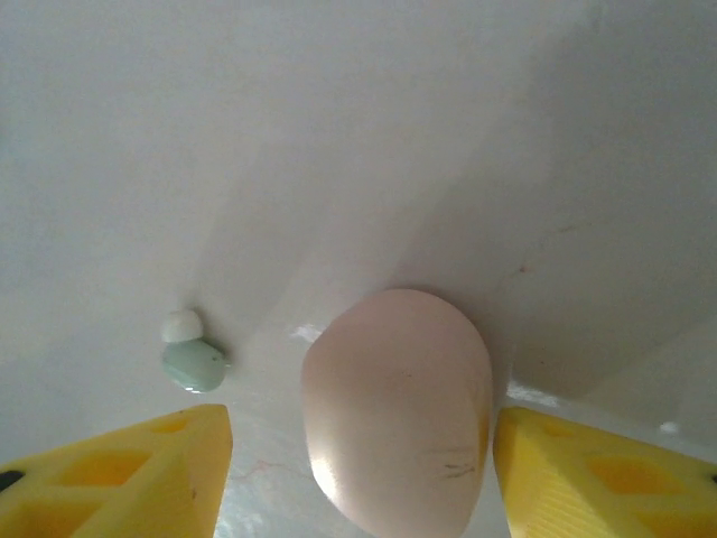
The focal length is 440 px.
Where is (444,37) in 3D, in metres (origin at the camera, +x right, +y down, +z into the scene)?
(0.017, -0.044, 0.083)

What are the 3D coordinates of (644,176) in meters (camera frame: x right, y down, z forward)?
(0.051, -0.016, 0.077)

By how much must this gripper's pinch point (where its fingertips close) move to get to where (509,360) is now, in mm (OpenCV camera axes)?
(34, -13, 7)

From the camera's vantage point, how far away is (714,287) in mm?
78

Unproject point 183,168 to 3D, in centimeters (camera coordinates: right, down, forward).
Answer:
(-4.9, -2.8, 12.5)

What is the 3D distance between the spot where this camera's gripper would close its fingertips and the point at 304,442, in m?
0.056

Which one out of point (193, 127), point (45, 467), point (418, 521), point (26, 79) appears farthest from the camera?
point (26, 79)

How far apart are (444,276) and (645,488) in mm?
52

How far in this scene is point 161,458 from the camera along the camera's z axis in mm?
67

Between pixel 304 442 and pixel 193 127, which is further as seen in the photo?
pixel 304 442

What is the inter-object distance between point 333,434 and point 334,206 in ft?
0.170

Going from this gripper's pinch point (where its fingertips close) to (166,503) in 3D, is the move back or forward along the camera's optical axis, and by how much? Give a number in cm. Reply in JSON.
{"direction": "back", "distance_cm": 2.8}

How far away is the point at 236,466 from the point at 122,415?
6.4cm

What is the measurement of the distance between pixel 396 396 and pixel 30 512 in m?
0.058

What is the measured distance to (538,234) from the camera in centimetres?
8.8

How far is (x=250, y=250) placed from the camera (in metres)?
0.124

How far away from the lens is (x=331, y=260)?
11.3 centimetres

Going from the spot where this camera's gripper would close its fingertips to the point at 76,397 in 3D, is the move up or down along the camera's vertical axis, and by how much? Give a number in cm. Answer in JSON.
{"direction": "down", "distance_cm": 2.7}

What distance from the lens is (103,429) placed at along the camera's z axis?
0.668 ft

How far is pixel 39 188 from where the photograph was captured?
0.523 ft

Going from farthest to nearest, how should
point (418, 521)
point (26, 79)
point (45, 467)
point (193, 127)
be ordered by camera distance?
point (26, 79)
point (193, 127)
point (418, 521)
point (45, 467)

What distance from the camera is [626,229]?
81 mm

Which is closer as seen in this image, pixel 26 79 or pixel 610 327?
pixel 610 327

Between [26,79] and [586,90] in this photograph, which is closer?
[586,90]

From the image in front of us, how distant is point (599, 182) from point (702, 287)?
2.6cm

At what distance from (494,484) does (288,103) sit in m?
0.110

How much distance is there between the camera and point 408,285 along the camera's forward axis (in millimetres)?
105
